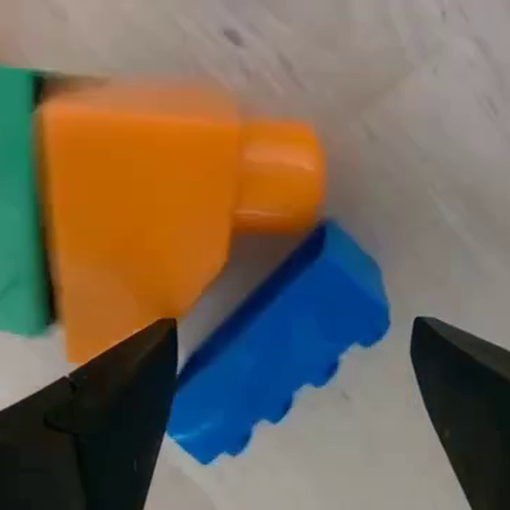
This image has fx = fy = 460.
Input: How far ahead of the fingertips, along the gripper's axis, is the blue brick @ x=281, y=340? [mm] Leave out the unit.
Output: 7
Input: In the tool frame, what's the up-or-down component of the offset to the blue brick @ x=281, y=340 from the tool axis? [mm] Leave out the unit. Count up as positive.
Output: -5
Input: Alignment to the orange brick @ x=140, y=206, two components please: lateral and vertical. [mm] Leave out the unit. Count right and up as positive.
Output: -34, +31
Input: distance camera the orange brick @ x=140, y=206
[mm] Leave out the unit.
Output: 103
